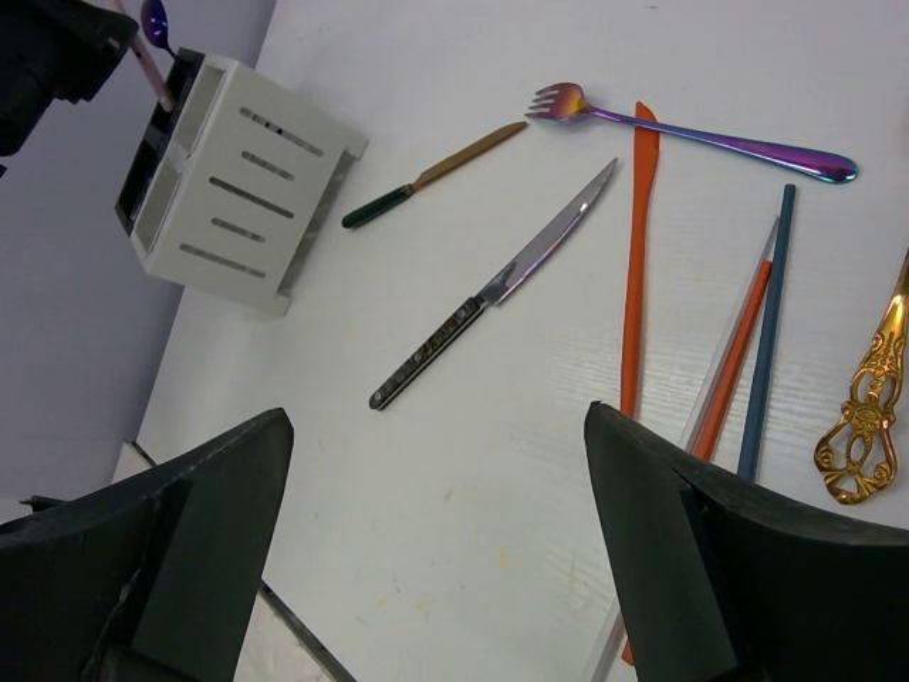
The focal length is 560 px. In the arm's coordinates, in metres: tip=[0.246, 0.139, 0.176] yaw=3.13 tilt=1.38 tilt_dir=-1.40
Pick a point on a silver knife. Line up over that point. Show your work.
Silver knife: pixel (541, 247)
Spot straight below the gripper: (680, 489)
Gap right in the image ≈ -0.053 m
Gap up in the image ≈ 0.148 m
Image right, in the arm's axes = (cos(yaw), sin(yaw)) = (cos(3.13), sin(3.13)) = (-1.000, 0.012)
Image up, in the arm's axes = (-sin(yaw), cos(yaw)) = (-0.012, -1.000)
Move = gap right × image right + gap up × image up = -0.053 × (-1.000, 0.012) + 0.148 × (-0.012, -1.000) = (0.051, -0.149) m
Target = tip + move = (0.246, 0.139) + (0.051, -0.149) = (0.297, -0.010) m
Distance to move = √(0.051² + (-0.149)²) = 0.157 m
Lined up before moving (within 0.02 m)? 0.157 ≥ 0.02, so no
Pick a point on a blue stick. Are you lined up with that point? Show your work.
Blue stick: pixel (753, 434)
Spot straight below the gripper: (680, 489)
Gap right in the image ≈ 0.036 m
Gap up in the image ≈ 0.017 m
Image right, in the arm's axes = (cos(yaw), sin(yaw)) = (cos(3.13), sin(3.13)) = (-1.000, 0.012)
Image up, in the arm's axes = (-sin(yaw), cos(yaw)) = (-0.012, -1.000)
Move = gap right × image right + gap up × image up = 0.036 × (-1.000, 0.012) + 0.017 × (-0.012, -1.000) = (-0.036, -0.017) m
Target = tip + move = (0.246, 0.139) + (-0.036, -0.017) = (0.210, 0.122) m
Distance to move = √((-0.036)² + (-0.017)²) = 0.040 m
Lined up (within 0.02 m)? 0.040 ≥ 0.02, so no
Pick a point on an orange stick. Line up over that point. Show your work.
Orange stick: pixel (645, 138)
Spot straight below the gripper: (680, 489)
Gap right in the image ≈ 0.021 m (measured parallel to the ground, though from here the point appears left of the landing spot)
Gap up in the image ≈ 0.184 m
Image right, in the arm's axes = (cos(yaw), sin(yaw)) = (cos(3.13), sin(3.13)) = (-1.000, 0.012)
Image up, in the arm's axes = (-sin(yaw), cos(yaw)) = (-0.012, -1.000)
Move = gap right × image right + gap up × image up = 0.021 × (-1.000, 0.012) + 0.184 × (-0.012, -1.000) = (-0.023, -0.184) m
Target = tip + move = (0.246, 0.139) + (-0.023, -0.184) = (0.223, -0.045) m
Distance to move = √((-0.023)² + (-0.184)²) = 0.185 m
Lined up before moving (within 0.02 m)? 0.185 ≥ 0.02, so no
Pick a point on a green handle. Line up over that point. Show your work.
Green handle: pixel (374, 209)
Spot straight below the gripper: (680, 489)
Gap right in the image ≈ -0.207 m
Gap up in the image ≈ 0.257 m
Image right, in the arm's axes = (cos(yaw), sin(yaw)) = (cos(3.13), sin(3.13)) = (-1.000, 0.012)
Image up, in the arm's axes = (-sin(yaw), cos(yaw)) = (-0.012, -1.000)
Move = gap right × image right + gap up × image up = -0.207 × (-1.000, 0.012) + 0.257 × (-0.012, -1.000) = (0.204, -0.259) m
Target = tip + move = (0.246, 0.139) + (0.204, -0.259) = (0.450, -0.120) m
Distance to move = √(0.204² + (-0.259)²) = 0.330 m
Lined up before moving (within 0.02 m)? 0.330 ≥ 0.02, so no
